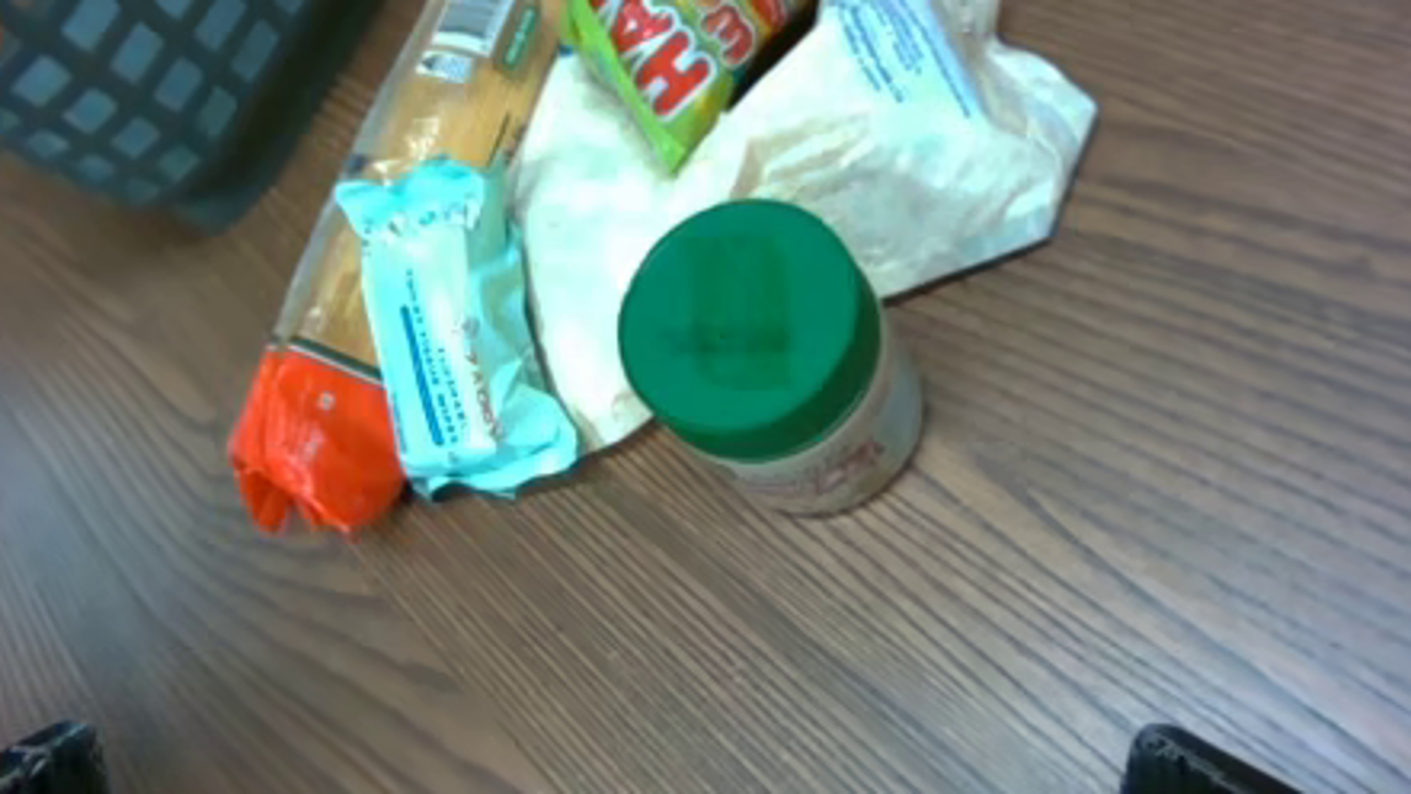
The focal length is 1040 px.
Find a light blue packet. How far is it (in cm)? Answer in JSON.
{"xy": [478, 417], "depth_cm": 34.8}
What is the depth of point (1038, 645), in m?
0.284
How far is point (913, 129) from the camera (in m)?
0.311
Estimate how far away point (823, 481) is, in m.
0.292
